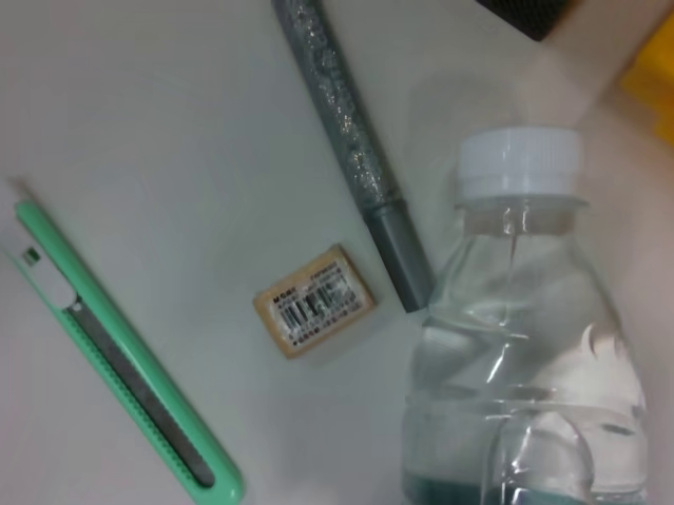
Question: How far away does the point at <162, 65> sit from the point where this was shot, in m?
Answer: approx. 0.207 m

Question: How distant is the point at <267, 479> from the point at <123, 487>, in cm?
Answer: approx. 4.7 cm

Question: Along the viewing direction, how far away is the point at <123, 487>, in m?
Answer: approx. 0.206 m

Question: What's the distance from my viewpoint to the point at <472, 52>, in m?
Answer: approx. 0.196 m

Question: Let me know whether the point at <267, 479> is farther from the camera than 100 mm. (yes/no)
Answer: yes

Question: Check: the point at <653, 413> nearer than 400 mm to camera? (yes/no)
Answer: yes

